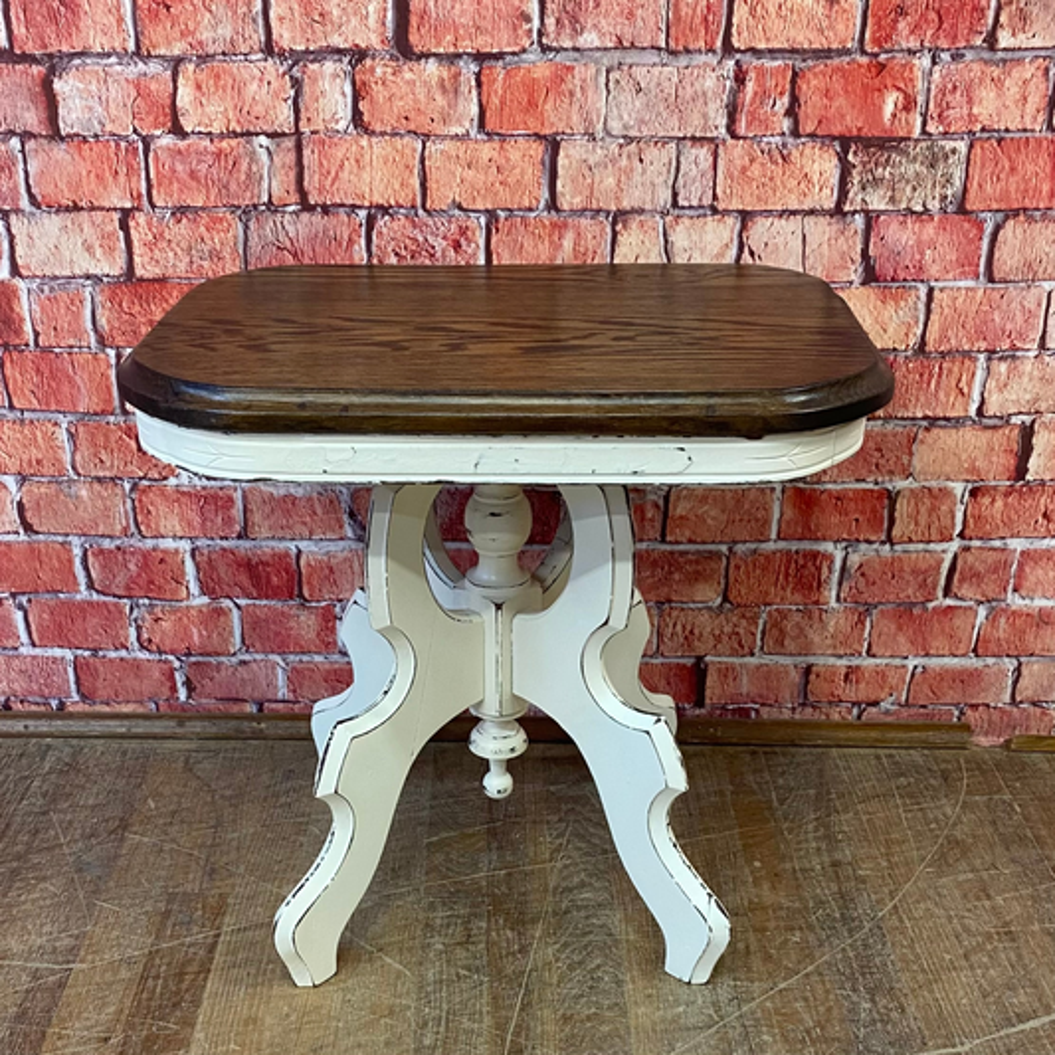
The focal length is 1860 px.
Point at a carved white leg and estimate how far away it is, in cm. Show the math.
Pixel: (379, 723)
Edges: (307, 984), (438, 489)
Span in pixels = √((438 - 307)² + (984 - 489)²) = 512 px
Actual span ≈ 55.8 cm
Depth = focal length × actual span / span in pixels = 1860 × 55.8 / 512 = 202.7 cm
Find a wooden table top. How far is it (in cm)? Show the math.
Pixel: (511, 353)
Edges: (119, 371), (873, 353)
Span in pixels = √((873 - 119)² + (371 - 353)²) = 754 px
Actual span ≈ 72.2 cm
Depth = focal length × actual span / span in pixels = 1860 × 72.2 / 754 = 178.1 cm
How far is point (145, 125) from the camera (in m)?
2.142
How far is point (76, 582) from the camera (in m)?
2.407
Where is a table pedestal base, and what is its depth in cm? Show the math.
Pixel: (497, 679)
Edges: (323, 980), (497, 485)
Span in pixels = √((497 - 323)² + (980 - 485)²) = 525 px
Actual span ≈ 57.4 cm
Depth = focal length × actual span / span in pixels = 1860 × 57.4 / 525 = 203.4 cm
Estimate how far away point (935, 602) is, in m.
2.392
